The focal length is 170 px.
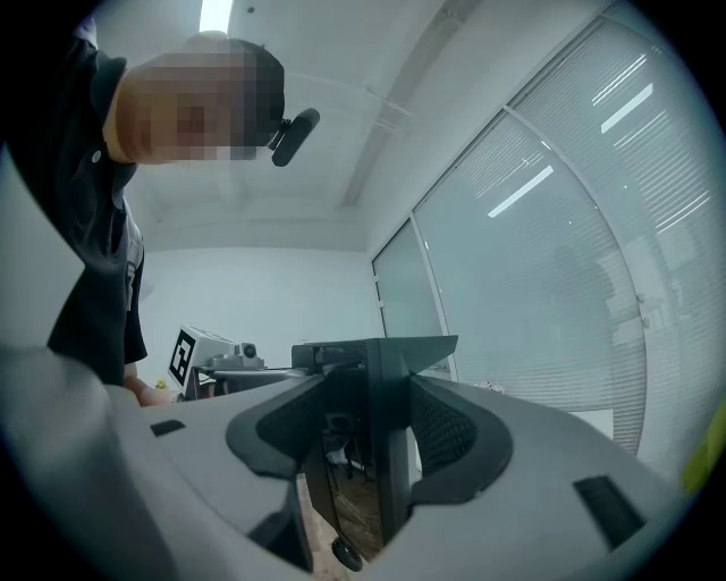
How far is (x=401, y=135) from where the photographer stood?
4.678 ft

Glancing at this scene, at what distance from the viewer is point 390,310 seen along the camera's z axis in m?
1.877

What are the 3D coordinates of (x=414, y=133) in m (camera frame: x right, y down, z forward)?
(0.471, -1.455, 1.240)

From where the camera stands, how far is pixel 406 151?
4.542 ft

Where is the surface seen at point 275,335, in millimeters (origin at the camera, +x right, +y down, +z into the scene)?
(-951, 495, 1678)

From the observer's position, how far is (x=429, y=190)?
120.8cm

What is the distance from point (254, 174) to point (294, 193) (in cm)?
63.3

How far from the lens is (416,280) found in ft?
4.751

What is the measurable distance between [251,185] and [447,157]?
247.2 centimetres

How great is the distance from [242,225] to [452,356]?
2.836 m

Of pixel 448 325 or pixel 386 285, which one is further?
pixel 386 285

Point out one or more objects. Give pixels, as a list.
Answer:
- telephone (390, 397)

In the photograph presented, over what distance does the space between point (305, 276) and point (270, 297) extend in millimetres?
479

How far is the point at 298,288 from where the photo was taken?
6.298ft

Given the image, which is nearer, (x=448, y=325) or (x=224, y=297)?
(x=448, y=325)

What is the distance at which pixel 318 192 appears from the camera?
233.6 centimetres

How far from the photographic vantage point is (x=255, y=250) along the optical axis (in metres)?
1.942
